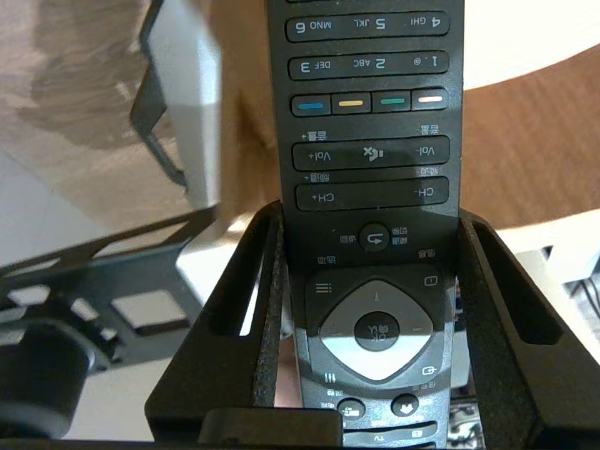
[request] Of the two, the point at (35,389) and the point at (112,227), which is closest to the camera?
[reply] The point at (35,389).
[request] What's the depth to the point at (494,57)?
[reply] Close to 8.9 inches.
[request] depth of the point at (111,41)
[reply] It's about 28.7 inches away.
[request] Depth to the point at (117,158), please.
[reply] Roughly 37.6 inches from the viewpoint.
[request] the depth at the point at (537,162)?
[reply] 7.9 inches or so.
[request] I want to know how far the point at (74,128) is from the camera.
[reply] Looks like 34.5 inches.
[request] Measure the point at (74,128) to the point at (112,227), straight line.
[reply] Around 13.5 inches, point to point.
